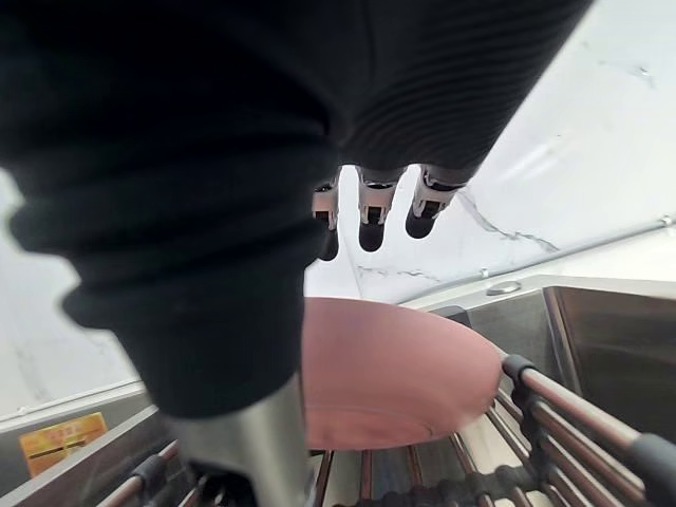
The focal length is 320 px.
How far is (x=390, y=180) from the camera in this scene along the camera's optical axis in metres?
0.119

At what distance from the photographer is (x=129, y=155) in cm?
4.5

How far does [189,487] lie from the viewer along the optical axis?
8.1 cm

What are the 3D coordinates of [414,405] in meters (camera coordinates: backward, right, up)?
(-0.107, 0.029, -0.046)

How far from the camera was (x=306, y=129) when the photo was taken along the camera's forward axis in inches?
2.20

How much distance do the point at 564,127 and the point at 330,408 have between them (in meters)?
0.459

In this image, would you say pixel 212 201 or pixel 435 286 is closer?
pixel 212 201

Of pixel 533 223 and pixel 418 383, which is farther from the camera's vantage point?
pixel 533 223

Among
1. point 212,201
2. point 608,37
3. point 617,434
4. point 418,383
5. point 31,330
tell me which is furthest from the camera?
point 31,330

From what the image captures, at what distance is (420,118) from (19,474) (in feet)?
1.798

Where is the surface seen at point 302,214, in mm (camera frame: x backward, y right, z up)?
(-61, -5, 10)

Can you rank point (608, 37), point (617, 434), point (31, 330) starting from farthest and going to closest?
point (31, 330) > point (608, 37) > point (617, 434)

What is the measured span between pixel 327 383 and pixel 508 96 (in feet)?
0.300

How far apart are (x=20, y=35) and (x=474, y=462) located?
0.570ft

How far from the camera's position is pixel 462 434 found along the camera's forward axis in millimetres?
135

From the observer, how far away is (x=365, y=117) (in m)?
0.070

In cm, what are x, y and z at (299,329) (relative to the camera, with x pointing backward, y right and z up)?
(-6.9, -0.6, -1.3)

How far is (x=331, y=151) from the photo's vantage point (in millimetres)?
63

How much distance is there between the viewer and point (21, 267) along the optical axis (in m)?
0.477

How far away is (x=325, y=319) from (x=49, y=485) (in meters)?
0.164

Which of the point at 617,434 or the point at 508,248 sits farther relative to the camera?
the point at 508,248

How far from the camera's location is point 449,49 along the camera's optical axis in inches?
2.12

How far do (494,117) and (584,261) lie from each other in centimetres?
40.8
